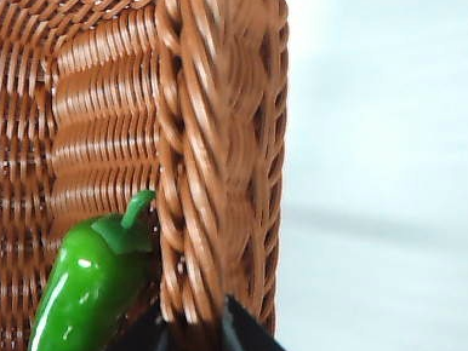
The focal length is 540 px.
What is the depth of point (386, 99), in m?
0.307
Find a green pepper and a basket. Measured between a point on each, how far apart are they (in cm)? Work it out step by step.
Green pepper: pixel (83, 306), depth ≈ 19.1 cm
Basket: pixel (5, 161), depth ≈ 26.4 cm
Offset in the image plane ≈ 7.7 cm
Depth offset = 26.4 − 19.1 = 7.3 cm
Distance = √(offset in the image plane² + depth offset²) = √(7.7² + 7.3²) = 10.6 cm
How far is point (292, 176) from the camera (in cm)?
34.4
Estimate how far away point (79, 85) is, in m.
0.259
